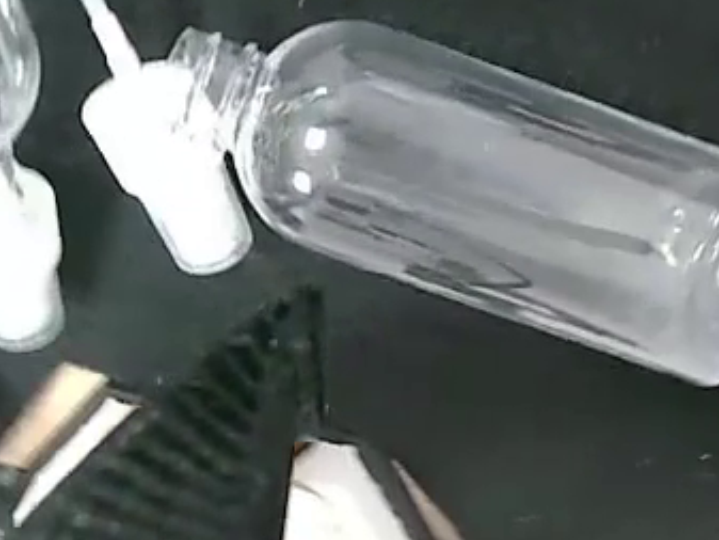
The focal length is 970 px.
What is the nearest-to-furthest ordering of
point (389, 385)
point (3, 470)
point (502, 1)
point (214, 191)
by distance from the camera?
point (502, 1), point (214, 191), point (389, 385), point (3, 470)

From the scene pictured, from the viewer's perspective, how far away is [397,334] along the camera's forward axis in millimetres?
225

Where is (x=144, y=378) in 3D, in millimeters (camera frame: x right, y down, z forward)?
(-54, 27, 249)

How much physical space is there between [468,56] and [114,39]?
6.5 cm

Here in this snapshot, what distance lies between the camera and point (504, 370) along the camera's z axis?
0.227 m

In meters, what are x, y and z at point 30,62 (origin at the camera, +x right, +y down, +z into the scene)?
(-0.063, -0.040, 0.188)

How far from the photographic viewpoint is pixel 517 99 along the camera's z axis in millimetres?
174

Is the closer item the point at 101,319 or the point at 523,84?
the point at 523,84

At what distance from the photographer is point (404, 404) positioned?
24.0 centimetres

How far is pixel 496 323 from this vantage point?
218 mm

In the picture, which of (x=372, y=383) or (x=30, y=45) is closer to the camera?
(x=30, y=45)

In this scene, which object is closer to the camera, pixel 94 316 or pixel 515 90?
pixel 515 90

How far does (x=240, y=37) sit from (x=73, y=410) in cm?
12.0

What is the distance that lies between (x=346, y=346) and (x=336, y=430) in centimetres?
3.0

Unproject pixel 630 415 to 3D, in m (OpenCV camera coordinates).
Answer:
(0.064, 0.034, 0.228)

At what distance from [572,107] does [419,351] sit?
0.076 m

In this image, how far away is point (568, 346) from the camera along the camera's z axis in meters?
0.218

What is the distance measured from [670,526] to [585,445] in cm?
3.6

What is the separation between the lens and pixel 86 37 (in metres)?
0.186

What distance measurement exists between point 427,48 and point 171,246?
6.9cm

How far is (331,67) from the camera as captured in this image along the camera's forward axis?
0.567 ft

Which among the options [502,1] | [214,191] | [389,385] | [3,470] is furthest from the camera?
[3,470]

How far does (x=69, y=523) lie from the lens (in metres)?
0.096
